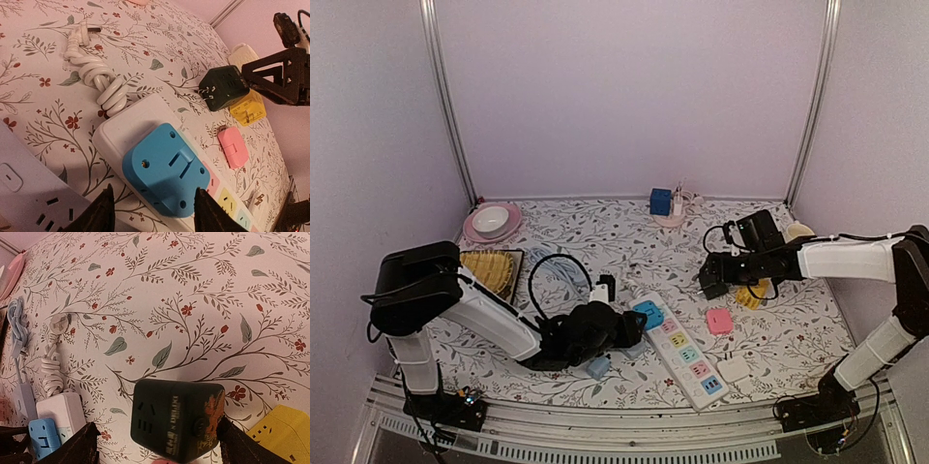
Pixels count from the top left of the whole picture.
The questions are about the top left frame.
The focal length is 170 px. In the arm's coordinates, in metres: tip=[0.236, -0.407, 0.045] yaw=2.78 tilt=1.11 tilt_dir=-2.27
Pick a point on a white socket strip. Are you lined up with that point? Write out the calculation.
White socket strip: pixel (140, 116)
Where the gripper would land if lowered vertically: (152, 197)
Error right in the image ≈ -0.003 m
Error up in the image ≈ 0.066 m
Image right, in the arm's axes = (cos(yaw), sin(yaw)) = (cos(2.78), sin(2.78)) = (-0.935, 0.354)
Image up, in the arm's axes = (-sin(yaw), cos(yaw)) = (-0.354, -0.935)
Move = error right × image right + error up × image up = -0.003 × (-0.935, 0.354) + 0.066 × (-0.354, -0.935) = (-0.021, -0.063) m
Goal = tip + move = (0.236, -0.407) + (-0.021, -0.063) = (0.215, -0.470) m
Distance to move = √((-0.021)² + (-0.063)²) = 0.066 m
Lined up (within 0.02 m)? 0.066 ≥ 0.02, so no
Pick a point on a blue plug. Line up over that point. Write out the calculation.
Blue plug: pixel (164, 176)
Where the gripper would land if lowered vertically: (152, 197)
Error right in the image ≈ 0.008 m
Error up in the image ≈ 0.015 m
Image right, in the arm's axes = (cos(yaw), sin(yaw)) = (cos(2.78), sin(2.78)) = (-0.935, 0.354)
Image up, in the arm's axes = (-sin(yaw), cos(yaw)) = (-0.354, -0.935)
Move = error right × image right + error up × image up = 0.008 × (-0.935, 0.354) + 0.015 × (-0.354, -0.935) = (-0.013, -0.011) m
Goal = tip + move = (0.236, -0.407) + (-0.013, -0.011) = (0.223, -0.418) m
Distance to move = √((-0.013)² + (-0.011)²) = 0.017 m
Lined up already (within 0.02 m)? 0.017 < 0.02, so yes
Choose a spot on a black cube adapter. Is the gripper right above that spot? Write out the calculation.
Black cube adapter: pixel (225, 87)
Where the gripper would land if lowered vertically: (152, 197)
Error right in the image ≈ 0.134 m
Error up in the image ≈ 0.155 m
Image right, in the arm's axes = (cos(yaw), sin(yaw)) = (cos(2.78), sin(2.78)) = (-0.935, 0.354)
Image up, in the arm's axes = (-sin(yaw), cos(yaw)) = (-0.354, -0.935)
Move = error right × image right + error up × image up = 0.134 × (-0.935, 0.354) + 0.155 × (-0.354, -0.935) = (-0.180, -0.097) m
Goal = tip + move = (0.236, -0.407) + (-0.180, -0.097) = (0.056, -0.504) m
Distance to move = √((-0.180)² + (-0.097)²) = 0.204 m
Lined up (within 0.02 m)? 0.204 ≥ 0.02, so no
